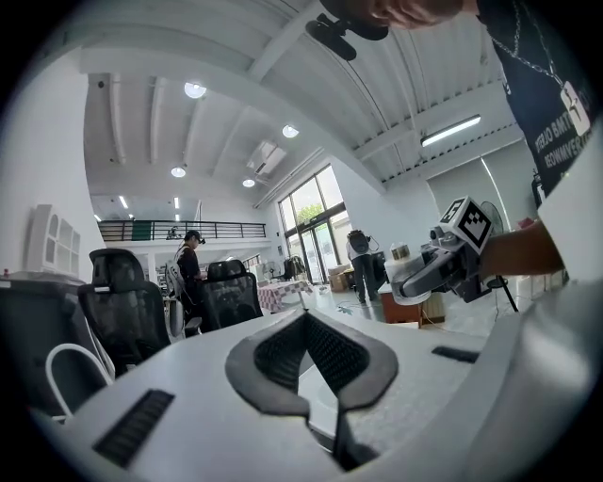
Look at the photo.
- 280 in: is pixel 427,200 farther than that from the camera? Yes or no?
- No
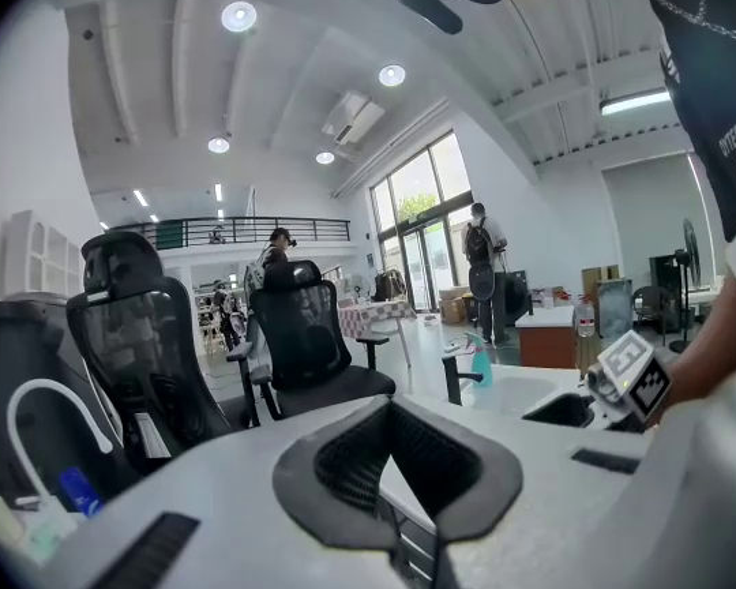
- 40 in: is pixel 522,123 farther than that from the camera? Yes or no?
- Yes
